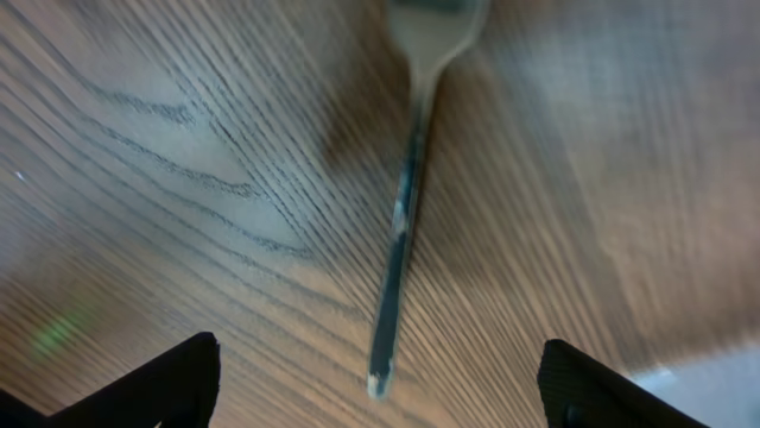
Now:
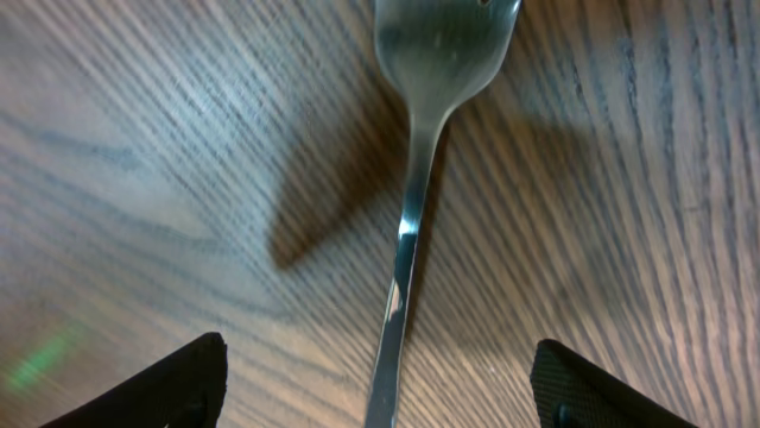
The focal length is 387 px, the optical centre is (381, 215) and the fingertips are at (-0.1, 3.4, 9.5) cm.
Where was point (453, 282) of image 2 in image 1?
[444, 211]
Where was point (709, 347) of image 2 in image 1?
[639, 257]
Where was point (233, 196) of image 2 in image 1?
[268, 144]
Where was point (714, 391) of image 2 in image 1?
[646, 295]
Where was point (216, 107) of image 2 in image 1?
[260, 68]
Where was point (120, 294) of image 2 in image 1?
[160, 240]
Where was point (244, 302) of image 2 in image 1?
[270, 242]
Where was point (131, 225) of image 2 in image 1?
[178, 174]
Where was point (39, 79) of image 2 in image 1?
[116, 48]
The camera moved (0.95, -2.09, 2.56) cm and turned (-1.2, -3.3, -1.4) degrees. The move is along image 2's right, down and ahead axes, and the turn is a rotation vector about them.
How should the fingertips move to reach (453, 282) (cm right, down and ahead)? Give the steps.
Match in image 1: (444, 211)
Lens distortion: small
With the camera's turn undone = (444, 211) rotated by (1.2, 3.3, 1.4) degrees = (467, 205)
Parallax in y = 205 - 282 = -77 px
Pixels from centre = 205 - 215 = -10 px
Depth = (focal length × move down - pixels from centre × move ahead) / parallax = (387 × (-2.09) - (-10) × 2.56) / (-77) = (-808.83 - (-25.6)) / (-77) = -783.23 / (-77) = 10.2 cm
Right of the camera = (x - centre x) × depth / focal length = (453 - 381) × 10.2 / 387 = 1.9 cm
Down from the camera = (y - centre y) × depth / focal length = (282 - 215) × 10.2 / 387 = 1.8 cm
Offset = (right, down, depth) - fingertips = (1.9, 1.8, 10.2) - (-0.1, 3.4, 9.5) = (2.0, -1.6, 0.7) cm
If I closed now, would that point be between the fingertips? maybe
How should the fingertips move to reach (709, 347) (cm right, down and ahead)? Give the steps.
Match in image 1: (639, 257)
Lens distortion: small
With the camera's turn undone = (639, 257) rotated by (1.2, 3.3, 1.4) degrees = (671, 257)
Parallax in y = 257 - 347 = -90 px
Pixels from centre = 257 - 215 = 42 px
Depth = (focal length × move down - pixels from centre × move ahead) / parallax = (387 × (-2.09) - 42 × 2.56) / (-90) = (-808.83 - 107.52) / (-90) = -916.35 / (-90) = 10.2 cm
Right of the camera ≈ 8.8 cm
Down from the camera ≈ 3.5 cm
Offset = (right, down, depth) - fingertips = (8.8, 3.5, 10.2) - (-0.1, 3.4, 9.5) = (8.9, 0.1, 0.7) cm
If I closed now, would that point be between the fingertips? no
